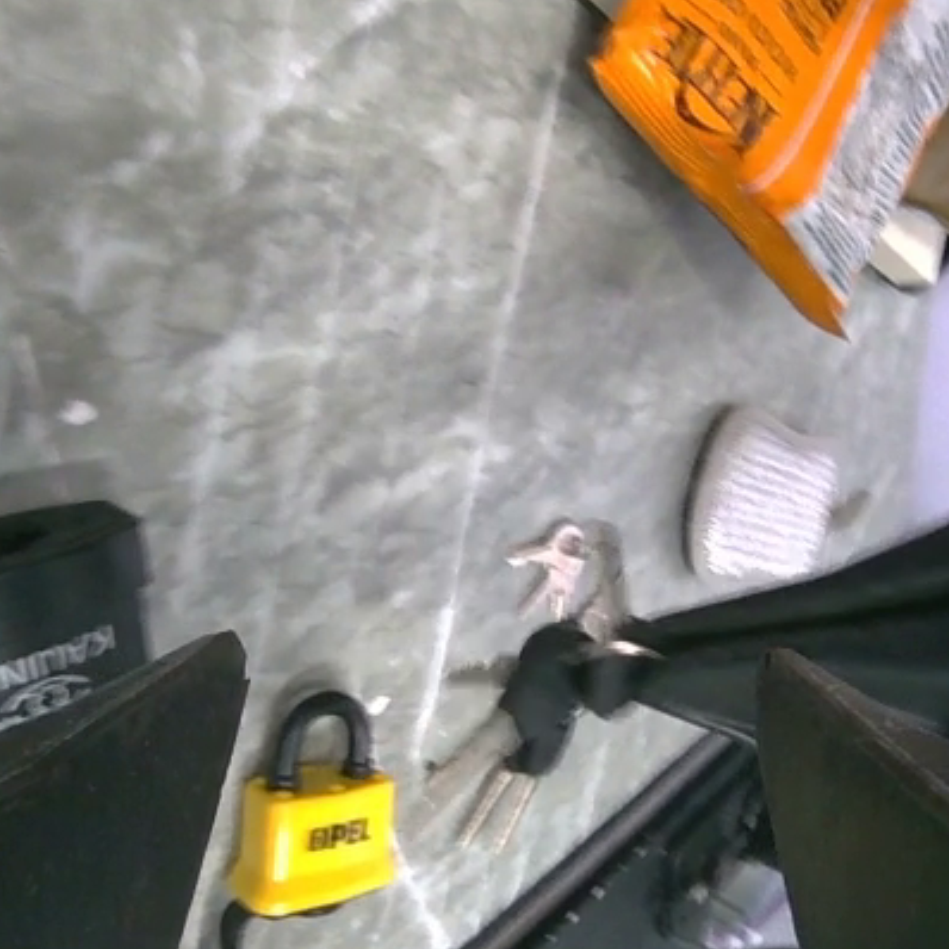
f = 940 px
(1) When laying out callouts, which side of the yellow padlock, right or left, is nearer the gripper?
Solution: Right
(2) Suppose the image were accidentally flipped left-to-right. On which side of centre would the yellow padlock then be, right or left?
Solution: Right
